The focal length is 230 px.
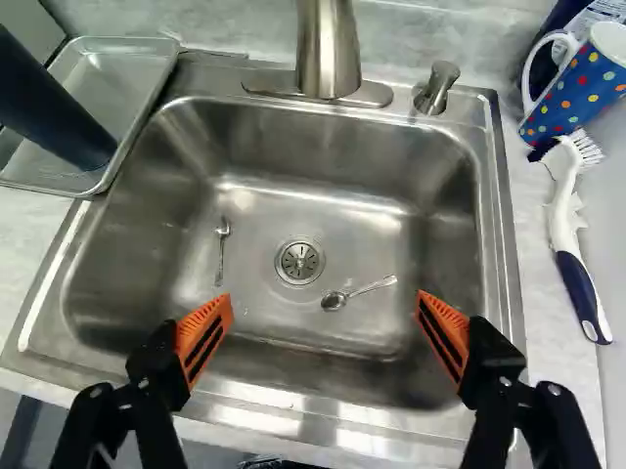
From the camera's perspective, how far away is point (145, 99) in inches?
15.47

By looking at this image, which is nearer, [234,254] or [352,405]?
[352,405]

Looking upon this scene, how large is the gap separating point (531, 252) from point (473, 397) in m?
0.296

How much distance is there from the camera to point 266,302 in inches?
19.79

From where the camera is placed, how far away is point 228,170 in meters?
0.543

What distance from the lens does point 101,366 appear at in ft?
0.897

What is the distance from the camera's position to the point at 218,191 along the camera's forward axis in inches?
21.95

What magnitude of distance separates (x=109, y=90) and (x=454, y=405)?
720mm

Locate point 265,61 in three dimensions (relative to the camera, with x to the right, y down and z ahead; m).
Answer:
(-0.103, -0.338, 0.428)

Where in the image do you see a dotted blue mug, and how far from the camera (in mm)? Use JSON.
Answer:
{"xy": [579, 87], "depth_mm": 272}

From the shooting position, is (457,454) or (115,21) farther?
(115,21)

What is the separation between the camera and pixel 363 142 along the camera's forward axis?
43.2cm

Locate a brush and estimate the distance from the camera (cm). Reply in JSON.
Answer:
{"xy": [567, 225], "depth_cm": 30.7}

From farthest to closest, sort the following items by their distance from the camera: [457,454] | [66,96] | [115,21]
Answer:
[115,21]
[66,96]
[457,454]

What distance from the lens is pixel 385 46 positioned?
393mm

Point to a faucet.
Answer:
(328, 50)

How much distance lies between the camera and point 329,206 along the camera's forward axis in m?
0.559

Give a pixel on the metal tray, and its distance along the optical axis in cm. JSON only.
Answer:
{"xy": [120, 82], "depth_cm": 41.4}

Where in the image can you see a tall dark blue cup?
(49,103)

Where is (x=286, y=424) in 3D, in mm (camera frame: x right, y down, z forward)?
(-39, 198, 256)

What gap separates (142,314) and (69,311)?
10.4cm

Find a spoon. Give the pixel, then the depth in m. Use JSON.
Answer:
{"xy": [335, 300], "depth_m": 0.503}

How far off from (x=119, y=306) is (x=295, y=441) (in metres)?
0.327
